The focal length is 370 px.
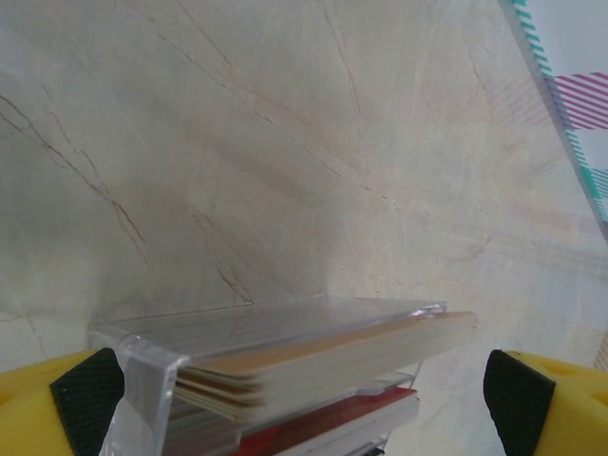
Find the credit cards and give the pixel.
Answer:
[323, 366]

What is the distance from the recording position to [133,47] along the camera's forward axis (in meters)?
0.112

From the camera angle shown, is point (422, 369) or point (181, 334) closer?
point (181, 334)

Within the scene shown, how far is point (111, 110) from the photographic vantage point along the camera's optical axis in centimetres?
11.2

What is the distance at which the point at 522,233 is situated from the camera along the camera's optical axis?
33.0 centimetres

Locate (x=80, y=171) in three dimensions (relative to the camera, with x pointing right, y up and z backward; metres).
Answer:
(-0.065, 0.017, -0.110)

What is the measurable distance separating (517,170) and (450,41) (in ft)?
0.452

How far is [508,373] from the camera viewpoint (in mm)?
82

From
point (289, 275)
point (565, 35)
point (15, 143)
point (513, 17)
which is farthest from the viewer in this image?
point (565, 35)

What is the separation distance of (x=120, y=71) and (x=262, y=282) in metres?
0.095

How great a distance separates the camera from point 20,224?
10.4 centimetres

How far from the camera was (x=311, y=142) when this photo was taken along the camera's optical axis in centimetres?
16.1

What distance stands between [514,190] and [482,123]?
0.278ft

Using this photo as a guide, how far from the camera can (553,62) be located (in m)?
0.295

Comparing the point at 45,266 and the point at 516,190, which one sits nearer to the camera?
the point at 45,266

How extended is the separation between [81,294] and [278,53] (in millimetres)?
110

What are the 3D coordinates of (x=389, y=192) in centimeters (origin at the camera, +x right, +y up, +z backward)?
(4.9, 2.0, -20.1)

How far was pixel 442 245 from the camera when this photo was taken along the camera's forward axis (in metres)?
0.247
